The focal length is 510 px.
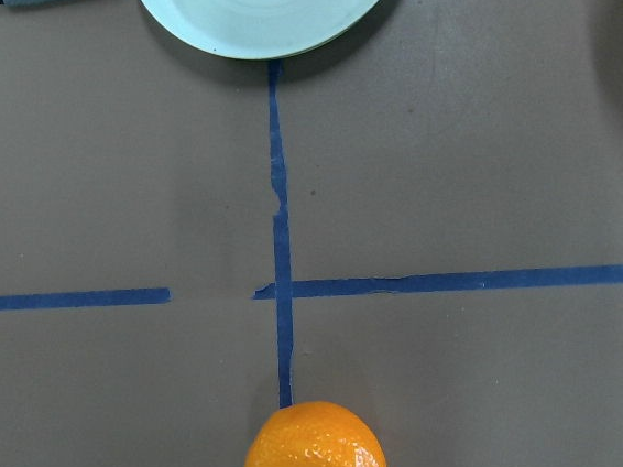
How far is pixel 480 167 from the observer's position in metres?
0.295

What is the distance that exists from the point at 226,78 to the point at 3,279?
201 mm

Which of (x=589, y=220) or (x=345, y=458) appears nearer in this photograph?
(x=345, y=458)

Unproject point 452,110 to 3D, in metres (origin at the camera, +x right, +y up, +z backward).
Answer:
(0.083, 0.072, -0.301)

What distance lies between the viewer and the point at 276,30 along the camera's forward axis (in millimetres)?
316

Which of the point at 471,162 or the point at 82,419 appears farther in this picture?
the point at 82,419

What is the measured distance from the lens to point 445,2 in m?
0.307

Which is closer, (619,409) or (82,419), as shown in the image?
(619,409)

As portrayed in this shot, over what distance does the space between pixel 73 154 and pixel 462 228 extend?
0.255 meters

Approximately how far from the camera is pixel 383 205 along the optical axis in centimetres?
30.2

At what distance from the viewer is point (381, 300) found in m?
0.297

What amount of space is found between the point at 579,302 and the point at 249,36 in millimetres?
247

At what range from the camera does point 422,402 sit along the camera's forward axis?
0.947 feet

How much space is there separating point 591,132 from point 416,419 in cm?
18.8

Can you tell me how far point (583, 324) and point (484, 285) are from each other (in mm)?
55

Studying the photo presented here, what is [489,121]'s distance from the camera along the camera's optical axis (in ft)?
0.973

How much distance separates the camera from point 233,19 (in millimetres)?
323

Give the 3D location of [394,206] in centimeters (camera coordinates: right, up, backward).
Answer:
(4.9, 1.6, -30.1)

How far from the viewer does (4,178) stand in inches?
13.56

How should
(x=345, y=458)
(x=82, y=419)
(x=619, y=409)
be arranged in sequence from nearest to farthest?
1. (x=345, y=458)
2. (x=619, y=409)
3. (x=82, y=419)

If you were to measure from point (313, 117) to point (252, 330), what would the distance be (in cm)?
13.6

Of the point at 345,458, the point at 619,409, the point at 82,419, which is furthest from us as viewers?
the point at 82,419

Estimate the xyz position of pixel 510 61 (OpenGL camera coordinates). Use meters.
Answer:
(0.115, 0.100, -0.298)
